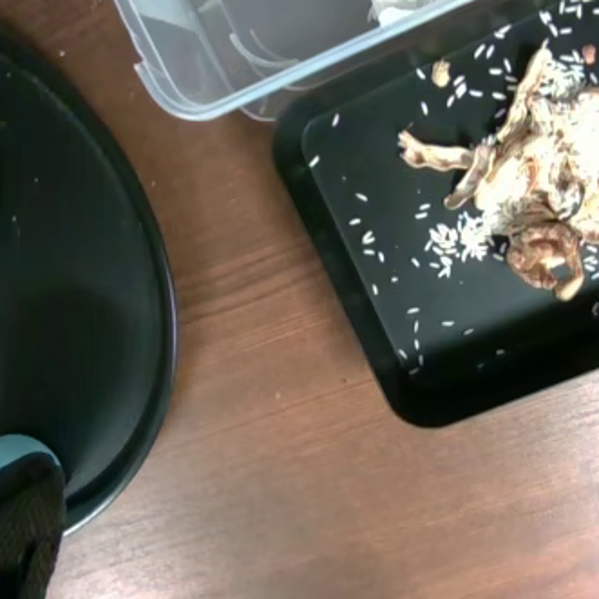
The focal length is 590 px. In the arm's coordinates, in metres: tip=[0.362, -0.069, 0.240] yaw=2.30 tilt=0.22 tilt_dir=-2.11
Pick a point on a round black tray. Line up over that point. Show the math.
Round black tray: at (44, 361)
Going straight down, the gripper lands at: (369, 241)
Error right in the image ≈ -0.202 m
Error up in the image ≈ -0.081 m
Image right, in the arm's axes = (cos(yaw), sin(yaw)) = (cos(2.30), sin(2.30)) = (-0.666, 0.746)
Image up, in the arm's axes = (-sin(yaw), cos(yaw)) = (-0.746, -0.666)
Move = error right × image right + error up × image up = -0.202 × (-0.666, 0.746) + (-0.081) × (-0.746, -0.666) = (0.195, -0.097) m
Target = tip + move = (0.362, -0.069) + (0.195, -0.097) = (0.557, -0.166) m
Distance to move = √(0.195² + (-0.097)²) = 0.218 m
Lined up already (within 0.02 m)? 0.218 ≥ 0.02, so no
